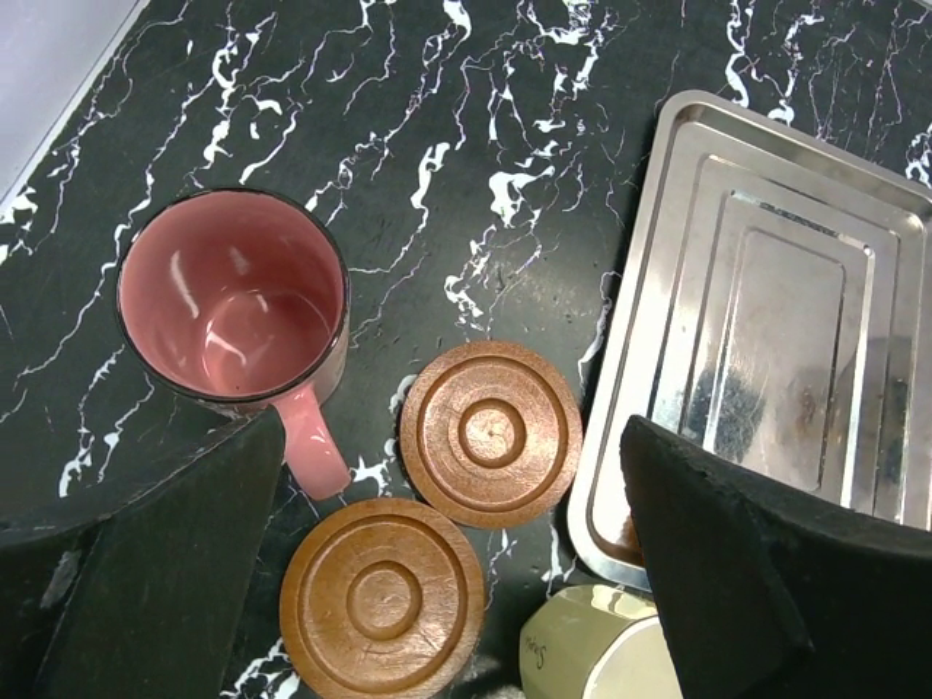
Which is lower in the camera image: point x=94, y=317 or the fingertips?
The fingertips.
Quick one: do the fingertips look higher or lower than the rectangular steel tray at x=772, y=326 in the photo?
Lower.
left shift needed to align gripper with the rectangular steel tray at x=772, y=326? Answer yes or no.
No.
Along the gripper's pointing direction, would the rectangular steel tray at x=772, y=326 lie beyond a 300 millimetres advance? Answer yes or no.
No.
